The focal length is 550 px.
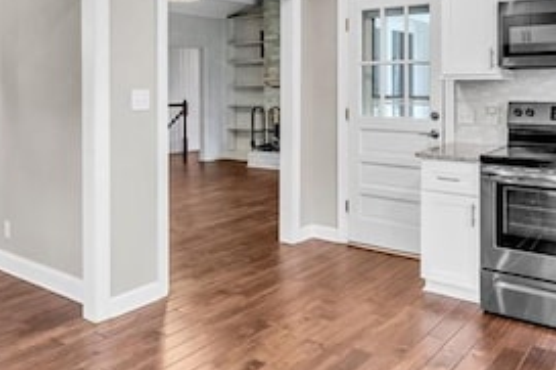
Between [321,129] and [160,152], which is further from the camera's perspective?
[321,129]

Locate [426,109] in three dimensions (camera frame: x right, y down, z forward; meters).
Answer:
(1.16, -0.60, 4.17)

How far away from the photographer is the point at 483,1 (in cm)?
337

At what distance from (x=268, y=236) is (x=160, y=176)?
168cm

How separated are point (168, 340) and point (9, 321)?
1005 mm

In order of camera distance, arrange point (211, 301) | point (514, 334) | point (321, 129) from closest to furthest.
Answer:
point (514, 334), point (211, 301), point (321, 129)

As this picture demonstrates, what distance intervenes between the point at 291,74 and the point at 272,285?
1746mm

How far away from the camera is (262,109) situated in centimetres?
974

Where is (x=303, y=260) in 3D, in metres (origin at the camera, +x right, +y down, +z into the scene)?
(0.21, 0.54, 4.38)

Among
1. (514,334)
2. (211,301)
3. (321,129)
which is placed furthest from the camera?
(321,129)

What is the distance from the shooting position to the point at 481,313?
3.33 metres

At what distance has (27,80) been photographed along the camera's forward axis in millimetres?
3880

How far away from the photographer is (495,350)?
2.91 m

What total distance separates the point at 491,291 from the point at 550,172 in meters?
0.78

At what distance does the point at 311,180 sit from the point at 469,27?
1966mm

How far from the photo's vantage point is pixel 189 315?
3432 millimetres

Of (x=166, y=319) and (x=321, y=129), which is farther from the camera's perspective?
(x=321, y=129)

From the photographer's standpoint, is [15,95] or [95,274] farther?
[15,95]

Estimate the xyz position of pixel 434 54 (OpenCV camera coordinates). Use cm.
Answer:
(120, -101, 404)

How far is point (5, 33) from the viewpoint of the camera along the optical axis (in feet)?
13.2

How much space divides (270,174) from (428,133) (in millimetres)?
4595

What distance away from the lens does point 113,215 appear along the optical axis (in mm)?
3396

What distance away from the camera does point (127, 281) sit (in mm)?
3516
